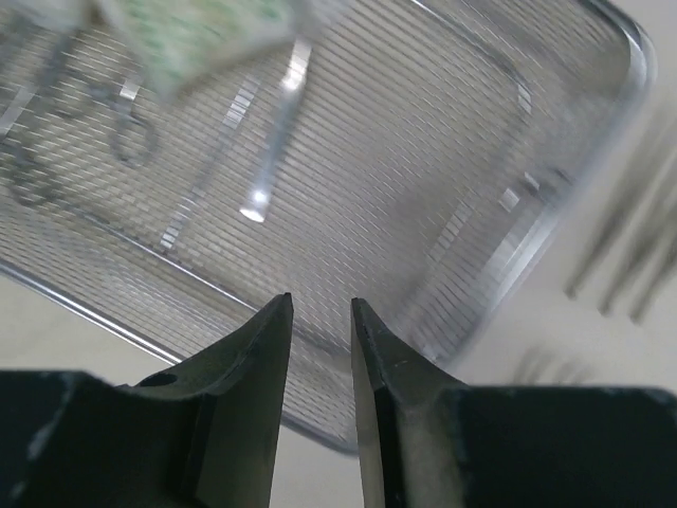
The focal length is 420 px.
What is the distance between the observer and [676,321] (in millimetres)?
282

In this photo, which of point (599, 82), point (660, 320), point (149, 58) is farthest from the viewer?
point (660, 320)

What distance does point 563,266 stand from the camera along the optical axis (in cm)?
27.2

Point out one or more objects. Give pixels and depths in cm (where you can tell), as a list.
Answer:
- packet (202, 32): 22.2 cm
- wire-mesh tray (635, 64)
- forceps (130, 137): 25.0 cm

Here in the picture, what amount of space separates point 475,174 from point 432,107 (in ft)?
0.161

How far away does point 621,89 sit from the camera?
0.815 ft

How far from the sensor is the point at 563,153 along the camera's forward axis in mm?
256

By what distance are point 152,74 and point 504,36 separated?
208 millimetres

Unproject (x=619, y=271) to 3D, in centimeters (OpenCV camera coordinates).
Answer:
(18.8, 1.0, 27.3)

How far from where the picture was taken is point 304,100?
9.75 inches

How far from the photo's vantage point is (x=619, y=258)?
0.271 metres

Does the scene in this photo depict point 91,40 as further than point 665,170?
No

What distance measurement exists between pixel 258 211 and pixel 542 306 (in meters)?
0.198

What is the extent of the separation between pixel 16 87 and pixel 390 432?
0.300m

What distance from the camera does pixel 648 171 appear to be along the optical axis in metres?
0.259

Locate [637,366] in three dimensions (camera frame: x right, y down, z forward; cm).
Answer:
(21.2, 7.7, 28.8)

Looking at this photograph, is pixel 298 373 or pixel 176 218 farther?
pixel 298 373

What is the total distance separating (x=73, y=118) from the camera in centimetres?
24.7
